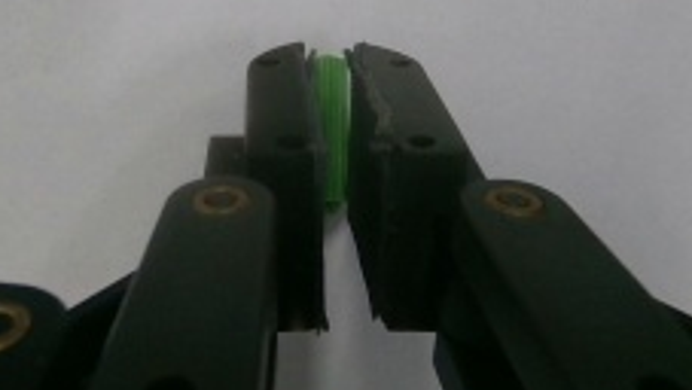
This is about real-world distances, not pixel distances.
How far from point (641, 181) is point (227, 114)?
73 millimetres
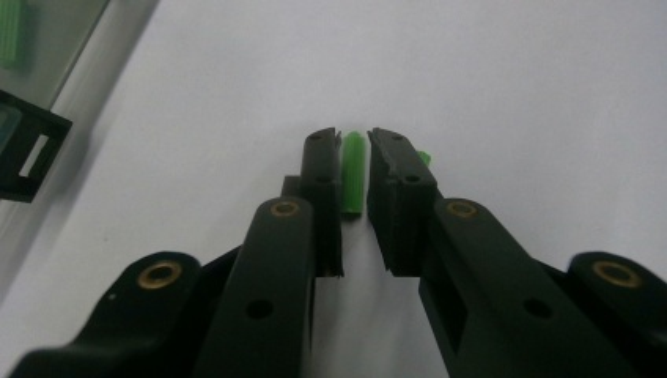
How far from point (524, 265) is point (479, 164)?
56 millimetres
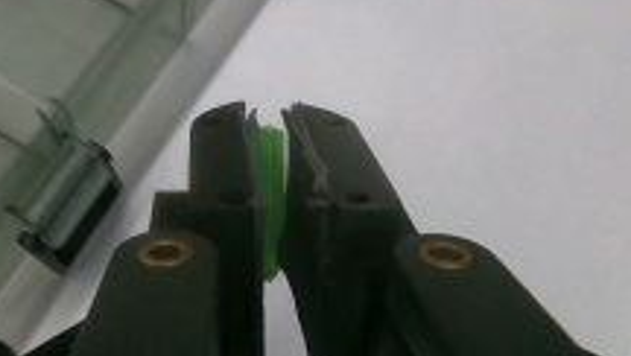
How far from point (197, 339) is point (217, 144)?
40 millimetres
